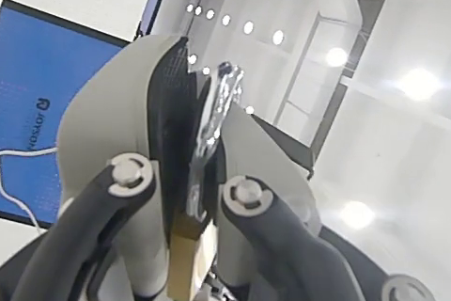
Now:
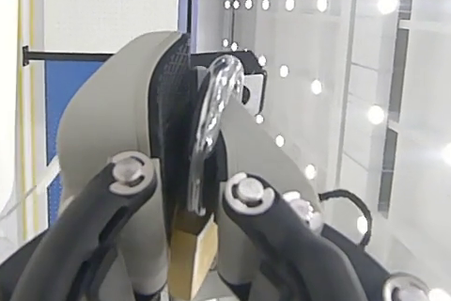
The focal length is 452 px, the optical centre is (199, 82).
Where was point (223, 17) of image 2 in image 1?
[182, 18]
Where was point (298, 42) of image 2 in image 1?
[245, 66]
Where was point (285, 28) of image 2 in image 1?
[236, 49]
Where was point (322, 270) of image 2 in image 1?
on the gripper
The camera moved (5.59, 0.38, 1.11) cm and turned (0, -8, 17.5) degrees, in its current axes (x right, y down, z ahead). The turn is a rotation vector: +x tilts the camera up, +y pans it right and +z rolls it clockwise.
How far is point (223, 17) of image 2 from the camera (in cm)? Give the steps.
Same point in image 1: (182, 18)
Lens distortion: small
Corrected for the turn = (182, 18) rotated by (0, 8, -17.5) degrees = (226, 16)
Disparity in x = 226 - 223 = 3 px, too small to triangulate
Depth ≈ 718.7 cm
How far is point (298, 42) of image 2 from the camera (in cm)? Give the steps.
Same point in image 1: (245, 66)
Lens distortion: small
Corrected for the turn = (245, 66) rotated by (0, 8, -17.5) degrees = (302, 43)
Disparity in x = 302 - 298 = 4 px, too small to triangulate
Depth ≈ 649.6 cm
